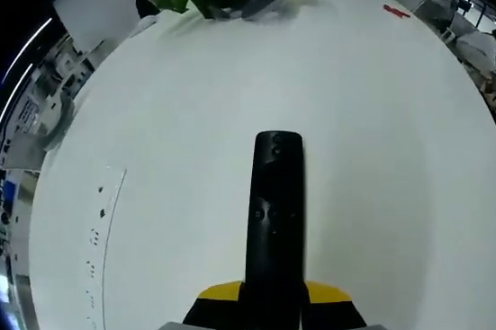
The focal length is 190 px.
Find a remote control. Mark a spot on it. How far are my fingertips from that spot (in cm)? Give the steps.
Where the fingertips would meet: pixel (271, 259), depth ≈ 12.4 cm
Remote control: pixel (275, 227), depth ≈ 11.9 cm
Forward = object depth − fingertip depth = 11.9 − 12.4 = -0.5 cm
Right of the fingertips ≈ 0.3 cm
Down from the fingertips ≈ -2.5 cm
Straight-line distance = √(forward² + right² + down²) = √((-0.5)² + 0.3² + (-2.5)²) = 2.6 cm
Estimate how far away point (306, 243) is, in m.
0.139
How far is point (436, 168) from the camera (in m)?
0.147
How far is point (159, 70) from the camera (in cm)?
23.6
